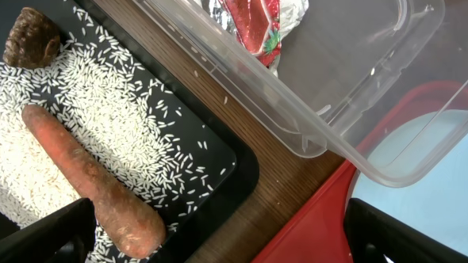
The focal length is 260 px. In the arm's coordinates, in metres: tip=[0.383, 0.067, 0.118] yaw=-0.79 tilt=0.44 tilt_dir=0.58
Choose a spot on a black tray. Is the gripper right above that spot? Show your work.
Black tray: pixel (229, 168)
Going straight down, the gripper lands at: (206, 157)
Offset right in the picture ≈ 0.020 m
Offset up in the picture ≈ -0.010 m
Picture right, in the arm's axes = (cos(yaw), sin(yaw)) = (cos(-0.79), sin(-0.79)) = (0.704, -0.710)
Picture up, in the arm's axes = (-sin(yaw), cos(yaw)) = (0.710, 0.704)
Move = offset right × picture right + offset up × picture up = 0.020 × (0.704, -0.710) + (-0.010) × (0.710, 0.704) = (0.007, -0.021) m
Goal = tip + move = (0.383, 0.067) + (0.007, -0.021) = (0.390, 0.046) m
Distance to move = √(0.007² + (-0.021)²) = 0.022 m
Lined up (within 0.02 m)? 0.022 ≥ 0.02, so no
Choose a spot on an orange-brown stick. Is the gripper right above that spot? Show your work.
Orange-brown stick: pixel (87, 179)
Going straight down, the gripper lands at: (206, 157)
Offset right in the picture ≈ -0.089 m
Offset up in the picture ≈ -0.012 m
Picture right, in the arm's axes = (cos(yaw), sin(yaw)) = (cos(-0.79), sin(-0.79)) = (0.704, -0.710)
Picture up, in the arm's axes = (-sin(yaw), cos(yaw)) = (0.710, 0.704)
Move = offset right × picture right + offset up × picture up = -0.089 × (0.704, -0.710) + (-0.012) × (0.710, 0.704) = (-0.071, 0.055) m
Goal = tip + move = (0.383, 0.067) + (-0.071, 0.055) = (0.312, 0.122) m
Distance to move = √((-0.071)² + 0.055²) = 0.090 m
Lined up (within 0.02 m)? 0.090 ≥ 0.02, so no
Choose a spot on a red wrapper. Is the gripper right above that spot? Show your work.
Red wrapper: pixel (245, 10)
Going straight down, the gripper lands at: (206, 157)
Offset right in the picture ≈ 0.026 m
Offset up in the picture ≈ 0.111 m
Picture right, in the arm's axes = (cos(yaw), sin(yaw)) = (cos(-0.79), sin(-0.79)) = (0.704, -0.710)
Picture up, in the arm's axes = (-sin(yaw), cos(yaw)) = (0.710, 0.704)
Move = offset right × picture right + offset up × picture up = 0.026 × (0.704, -0.710) + 0.111 × (0.710, 0.704) = (0.097, 0.060) m
Goal = tip + move = (0.383, 0.067) + (0.097, 0.060) = (0.480, 0.127) m
Distance to move = √(0.097² + 0.060²) = 0.114 m
Lined up (within 0.02 m)? 0.114 ≥ 0.02, so no
